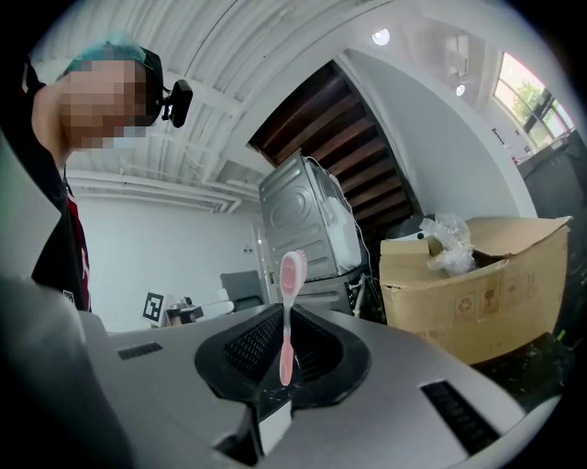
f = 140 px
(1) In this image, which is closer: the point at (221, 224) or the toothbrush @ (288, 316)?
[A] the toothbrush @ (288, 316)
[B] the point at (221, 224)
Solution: [A] the toothbrush @ (288, 316)
